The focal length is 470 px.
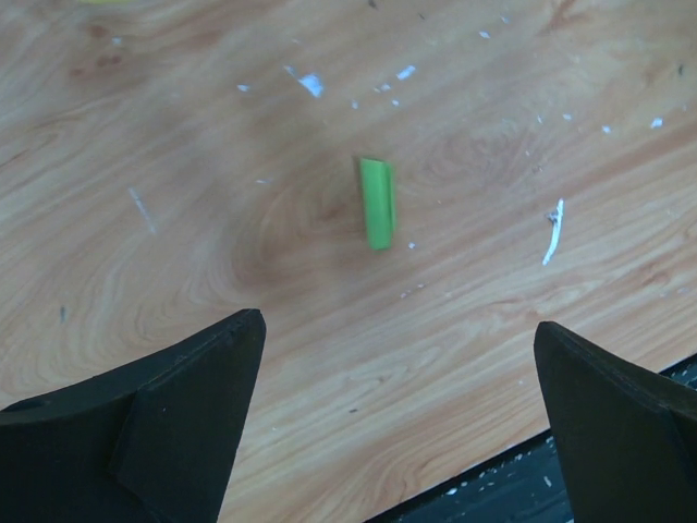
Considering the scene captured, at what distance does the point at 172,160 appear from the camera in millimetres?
214

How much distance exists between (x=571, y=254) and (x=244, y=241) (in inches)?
6.41

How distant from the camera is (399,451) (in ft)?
0.86

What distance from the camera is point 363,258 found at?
0.752 ft

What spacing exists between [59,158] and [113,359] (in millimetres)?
96

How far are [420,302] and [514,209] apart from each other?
6.5cm

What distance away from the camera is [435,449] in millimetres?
264

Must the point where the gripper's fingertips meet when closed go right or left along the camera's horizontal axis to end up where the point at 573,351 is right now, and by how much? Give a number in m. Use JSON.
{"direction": "right", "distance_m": 0.039}

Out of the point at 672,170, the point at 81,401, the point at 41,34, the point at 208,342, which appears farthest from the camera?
the point at 672,170

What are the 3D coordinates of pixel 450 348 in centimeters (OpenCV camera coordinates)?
(5.4, 4.6, 24.5)

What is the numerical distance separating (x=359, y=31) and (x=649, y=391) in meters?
0.18

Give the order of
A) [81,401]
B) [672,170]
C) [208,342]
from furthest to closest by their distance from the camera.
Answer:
1. [672,170]
2. [208,342]
3. [81,401]

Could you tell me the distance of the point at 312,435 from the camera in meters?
0.26

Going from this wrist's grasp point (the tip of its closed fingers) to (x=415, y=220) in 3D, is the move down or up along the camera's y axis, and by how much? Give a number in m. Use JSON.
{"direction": "up", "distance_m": 0.040}

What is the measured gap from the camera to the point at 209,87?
205 mm

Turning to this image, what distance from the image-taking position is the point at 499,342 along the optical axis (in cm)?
24.5

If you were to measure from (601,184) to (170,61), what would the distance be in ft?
0.67

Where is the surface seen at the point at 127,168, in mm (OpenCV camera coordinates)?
(-95, -40, 214)

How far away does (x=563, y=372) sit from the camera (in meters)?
0.11

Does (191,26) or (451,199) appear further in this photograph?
(451,199)

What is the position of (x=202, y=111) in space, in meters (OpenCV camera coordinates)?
(-0.062, -0.064, 0.208)

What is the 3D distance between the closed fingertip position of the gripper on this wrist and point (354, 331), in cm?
9.4

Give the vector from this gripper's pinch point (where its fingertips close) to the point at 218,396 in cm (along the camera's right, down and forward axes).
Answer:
(-4.7, 1.2, -3.2)

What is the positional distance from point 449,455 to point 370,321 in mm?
98

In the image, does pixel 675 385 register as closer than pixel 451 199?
Yes

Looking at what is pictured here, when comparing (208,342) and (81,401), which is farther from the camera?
(208,342)

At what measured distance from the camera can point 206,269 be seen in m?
0.23
